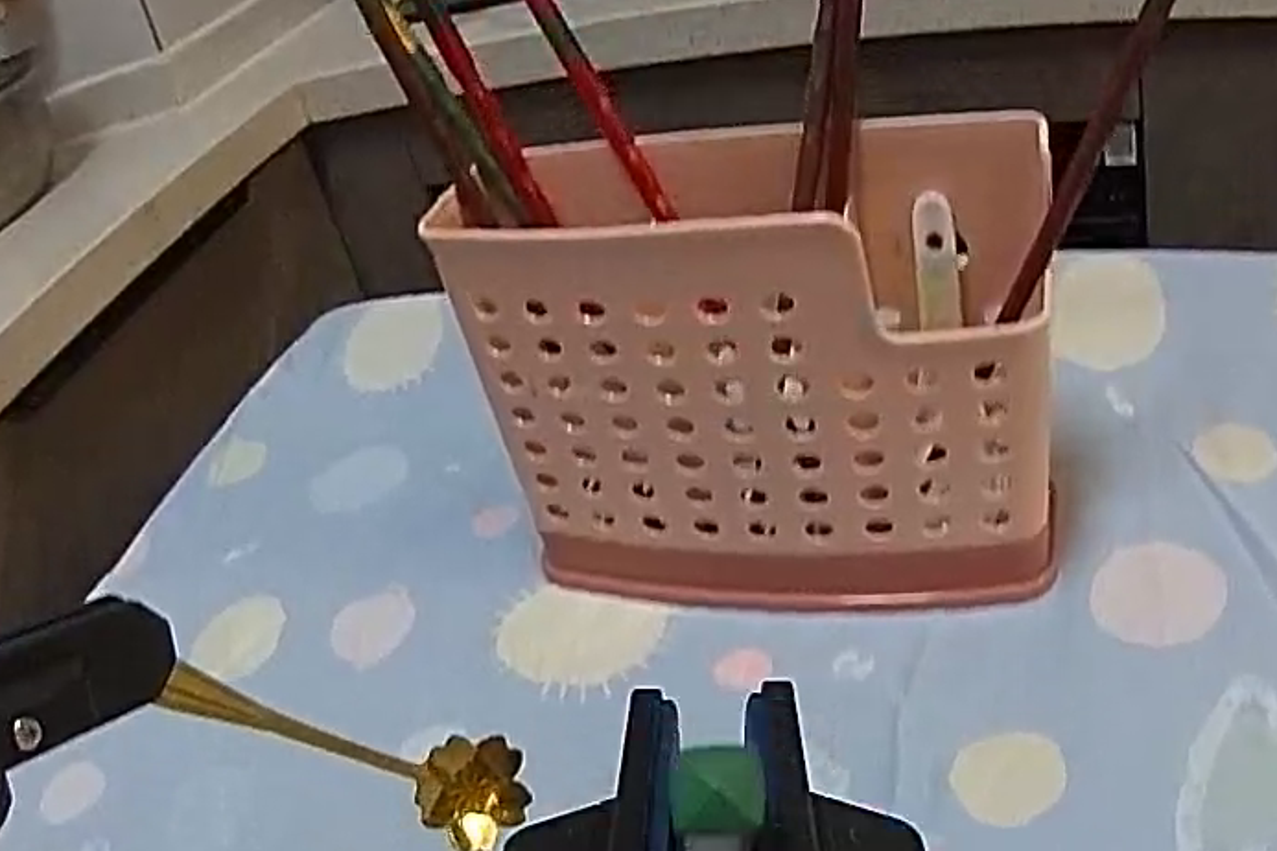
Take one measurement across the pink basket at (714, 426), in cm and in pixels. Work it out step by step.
True span ≈ 17.7 cm
Edges: (486, 384), (1049, 354)
Span in the image = sqrt((1049 - 486)^2 + (384 - 354)^2) = 564 px
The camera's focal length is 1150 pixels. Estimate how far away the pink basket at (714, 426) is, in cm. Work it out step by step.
Distance from the camera = focal length * true span / span in the image = 1150 * 17.7 / 564 = 36.1 cm
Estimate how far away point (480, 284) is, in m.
0.341
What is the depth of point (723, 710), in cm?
35.3
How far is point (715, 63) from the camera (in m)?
0.819
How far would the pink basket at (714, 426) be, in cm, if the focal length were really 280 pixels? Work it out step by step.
Distance from the camera = focal length * true span / span in the image = 280 * 17.7 / 564 = 8.8 cm
